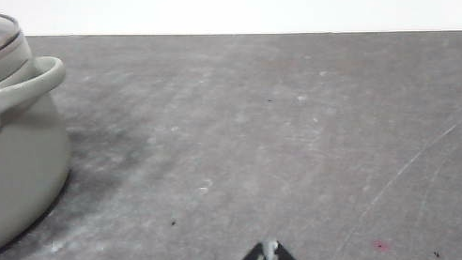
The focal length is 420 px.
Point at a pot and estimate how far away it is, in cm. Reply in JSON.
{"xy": [15, 142], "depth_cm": 29.3}
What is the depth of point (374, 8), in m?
0.701
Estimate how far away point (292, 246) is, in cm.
30.2
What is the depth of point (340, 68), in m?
0.588
